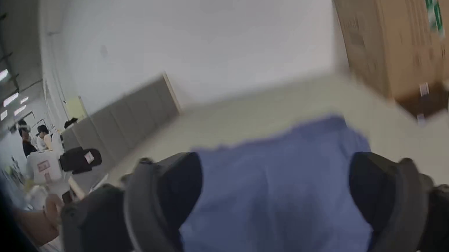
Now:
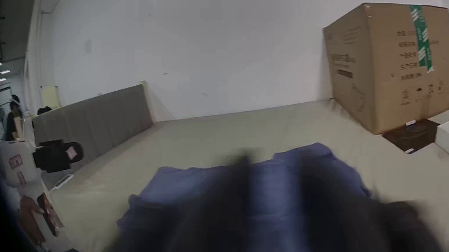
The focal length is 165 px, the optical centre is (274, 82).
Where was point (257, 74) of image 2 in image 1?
[271, 48]
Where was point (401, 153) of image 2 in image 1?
[413, 120]
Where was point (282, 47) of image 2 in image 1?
[292, 19]
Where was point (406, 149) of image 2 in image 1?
[417, 114]
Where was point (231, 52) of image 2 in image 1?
[242, 31]
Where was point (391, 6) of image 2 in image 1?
out of view
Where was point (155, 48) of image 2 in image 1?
[168, 40]
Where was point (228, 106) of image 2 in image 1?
[247, 83]
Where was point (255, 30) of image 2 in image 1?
[263, 6]
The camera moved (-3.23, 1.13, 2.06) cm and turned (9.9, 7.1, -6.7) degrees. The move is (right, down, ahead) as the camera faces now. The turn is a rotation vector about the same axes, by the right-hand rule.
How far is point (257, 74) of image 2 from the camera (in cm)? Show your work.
Match in image 1: (271, 48)
Lens distortion: small
Corrected for the turn = (271, 48) rotated by (-9.9, -7.1, 6.7) degrees = (253, 75)
Parallax in x = 253 - 257 = -4 px, too small to triangulate
Depth ≈ 114.7 cm
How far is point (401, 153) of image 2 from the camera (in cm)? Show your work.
Match in image 1: (413, 120)
Lens distortion: too large to triangulate
Depth ≈ 38.6 cm
